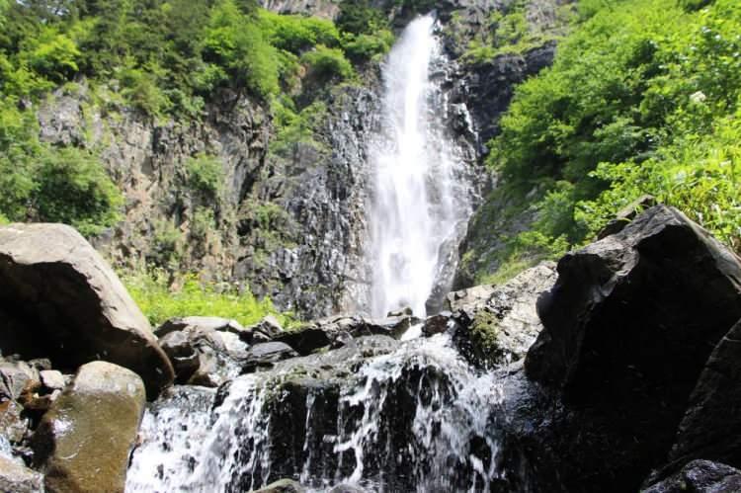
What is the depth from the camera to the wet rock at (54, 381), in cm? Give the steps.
Edge pixels: (40, 379), (66, 379)
True span across the line of sight ~ 32.3 cm
Span in the image = 66 - 40 = 26 px
Focal length ~ 500 px
Distance from the camera = focal length * true span / span in the image = 500 * 32.3 / 26 = 621.2 cm
